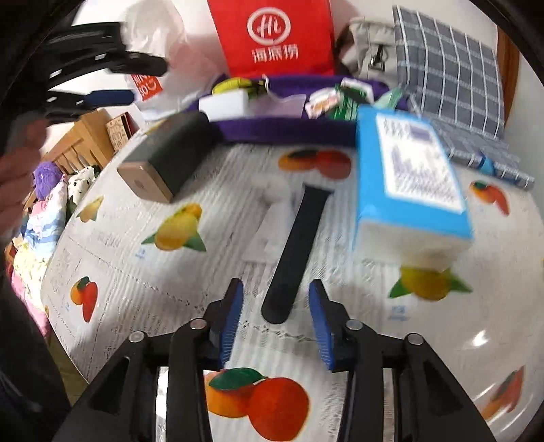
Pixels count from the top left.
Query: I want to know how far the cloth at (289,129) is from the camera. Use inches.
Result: 9.2 in
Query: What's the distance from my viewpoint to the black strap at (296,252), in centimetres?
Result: 16.9 cm
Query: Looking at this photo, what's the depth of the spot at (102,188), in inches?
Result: 12.0 in
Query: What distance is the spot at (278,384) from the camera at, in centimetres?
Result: 11.5 cm
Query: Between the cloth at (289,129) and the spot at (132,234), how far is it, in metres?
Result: 0.233 m
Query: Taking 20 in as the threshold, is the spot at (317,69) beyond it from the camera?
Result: no
